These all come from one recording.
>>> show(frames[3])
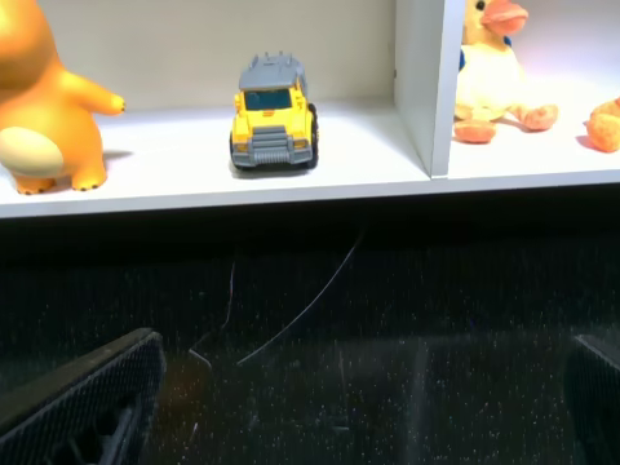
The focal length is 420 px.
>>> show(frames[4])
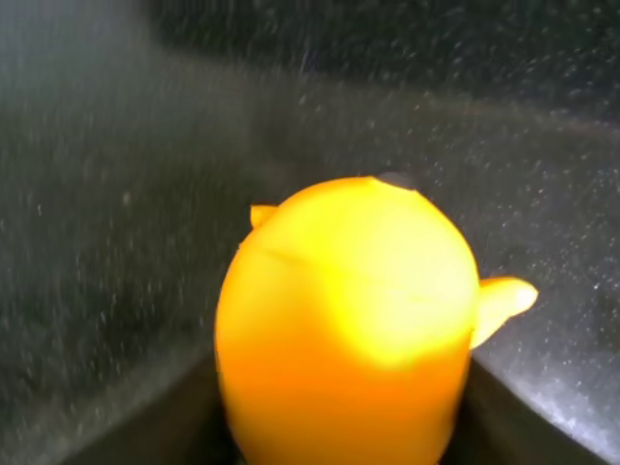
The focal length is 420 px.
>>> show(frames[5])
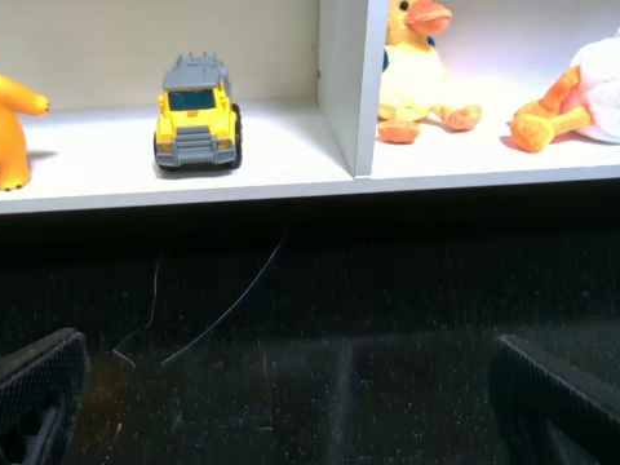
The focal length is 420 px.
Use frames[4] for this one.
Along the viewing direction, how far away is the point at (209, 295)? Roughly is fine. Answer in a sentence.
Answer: Looking through the camera, the point at (209, 295) is about 9 inches away.
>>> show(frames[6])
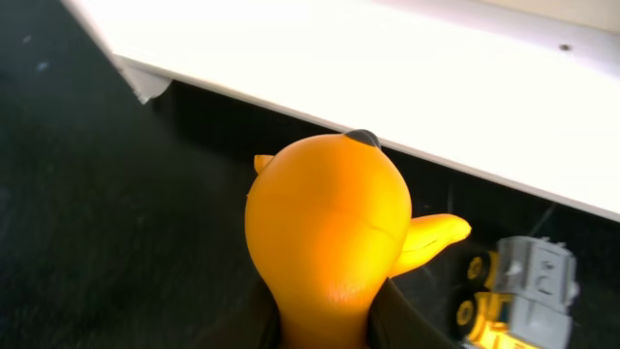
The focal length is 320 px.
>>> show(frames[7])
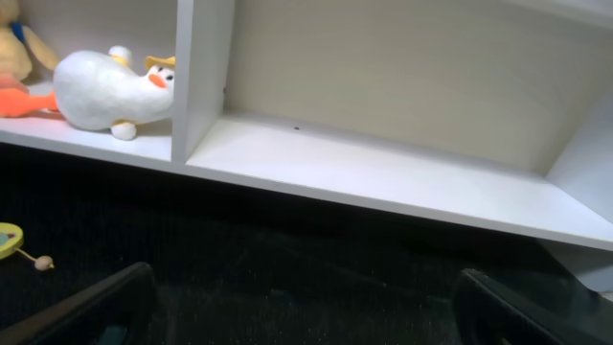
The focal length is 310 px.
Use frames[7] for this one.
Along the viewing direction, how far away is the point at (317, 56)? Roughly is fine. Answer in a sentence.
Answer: The distance from the camera to the point at (317, 56) is 17 inches.
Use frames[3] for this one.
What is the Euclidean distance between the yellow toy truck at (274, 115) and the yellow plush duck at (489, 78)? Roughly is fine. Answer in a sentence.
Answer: The direct distance between the yellow toy truck at (274, 115) and the yellow plush duck at (489, 78) works out to 8 inches.
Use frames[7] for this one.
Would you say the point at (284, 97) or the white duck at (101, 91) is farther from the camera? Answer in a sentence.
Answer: Given the point at (284, 97) and the white duck at (101, 91), the farther one from the lens is the point at (284, 97).
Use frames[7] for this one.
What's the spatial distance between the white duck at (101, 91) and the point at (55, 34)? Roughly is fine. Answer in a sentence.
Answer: A string stretched from the white duck at (101, 91) to the point at (55, 34) would measure 8 inches.
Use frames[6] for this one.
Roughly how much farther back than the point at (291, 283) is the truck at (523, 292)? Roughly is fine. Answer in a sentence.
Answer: The range offset of the truck at (523, 292) beyond the point at (291, 283) is 6 inches.
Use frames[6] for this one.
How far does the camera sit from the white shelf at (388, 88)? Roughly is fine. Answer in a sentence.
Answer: The white shelf at (388, 88) sits 11 inches from the camera.
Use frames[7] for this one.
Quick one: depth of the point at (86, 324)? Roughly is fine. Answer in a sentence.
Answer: Looking through the camera, the point at (86, 324) is about 3 inches away.
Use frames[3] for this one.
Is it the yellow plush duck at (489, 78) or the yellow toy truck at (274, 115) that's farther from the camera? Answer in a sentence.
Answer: Of the yellow plush duck at (489, 78) and the yellow toy truck at (274, 115), the one farther from the camera is the yellow plush duck.
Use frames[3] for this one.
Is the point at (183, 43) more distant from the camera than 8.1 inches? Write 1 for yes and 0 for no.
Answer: 1
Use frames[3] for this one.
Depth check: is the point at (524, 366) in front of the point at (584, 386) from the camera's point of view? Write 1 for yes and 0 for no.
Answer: 0
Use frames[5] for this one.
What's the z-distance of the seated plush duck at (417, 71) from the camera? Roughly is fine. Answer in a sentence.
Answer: The distance from the camera to the seated plush duck at (417, 71) is 14 inches.
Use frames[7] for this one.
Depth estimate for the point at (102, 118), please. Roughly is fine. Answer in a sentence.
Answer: The point at (102, 118) is at a depth of 12 inches.
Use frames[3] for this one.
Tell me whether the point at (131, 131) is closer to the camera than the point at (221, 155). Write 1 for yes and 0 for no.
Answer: 0
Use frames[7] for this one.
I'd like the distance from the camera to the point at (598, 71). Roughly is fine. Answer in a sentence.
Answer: The camera is separated from the point at (598, 71) by 17 inches.
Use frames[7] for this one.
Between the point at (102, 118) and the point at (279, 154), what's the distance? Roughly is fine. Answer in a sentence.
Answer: Measured in 3D, the distance from the point at (102, 118) to the point at (279, 154) is 7 inches.
